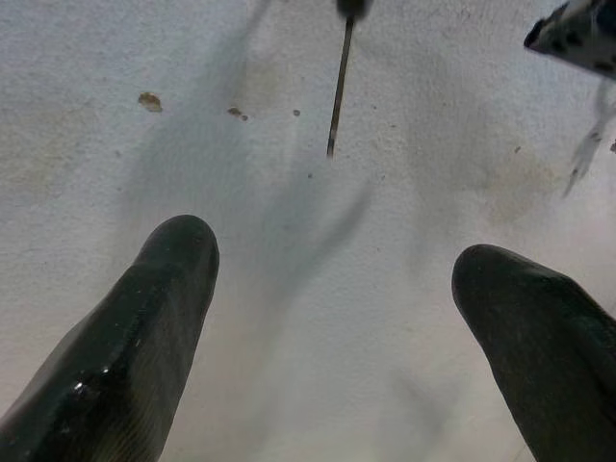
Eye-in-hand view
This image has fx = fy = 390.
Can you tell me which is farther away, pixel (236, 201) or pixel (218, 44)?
Pixel (236, 201).
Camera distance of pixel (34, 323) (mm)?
About 198 millimetres.
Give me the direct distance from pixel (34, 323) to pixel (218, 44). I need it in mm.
About 165 millimetres.
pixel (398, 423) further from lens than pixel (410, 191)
Yes.
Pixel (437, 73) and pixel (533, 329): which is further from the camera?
Pixel (437, 73).
